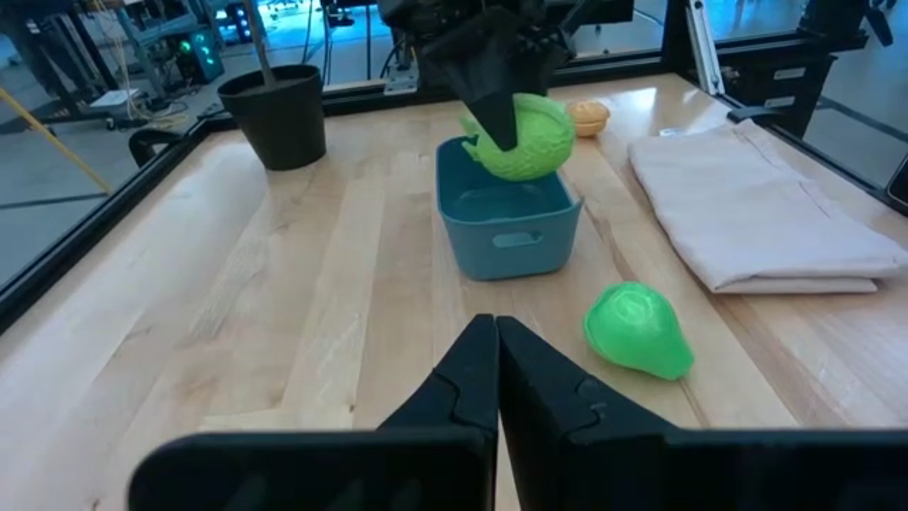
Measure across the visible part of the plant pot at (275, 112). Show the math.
Actual size ≈ 9.4 cm
Opposite edges: (240, 127), (320, 110)
Size in the image = √((320 - 240)² + (127 - 110)²) = 82 px
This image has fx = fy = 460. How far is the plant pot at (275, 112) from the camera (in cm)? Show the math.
Depth = focal length · actual size / size in the image = 460 · 9.4 / 82 = 52.7 cm
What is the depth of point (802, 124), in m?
0.760
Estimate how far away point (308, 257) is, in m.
0.408
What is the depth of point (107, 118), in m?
3.593
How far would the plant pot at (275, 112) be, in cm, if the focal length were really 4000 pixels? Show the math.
Depth = focal length · actual size / size in the image = 4000 · 9.4 / 82 = 458.5 cm
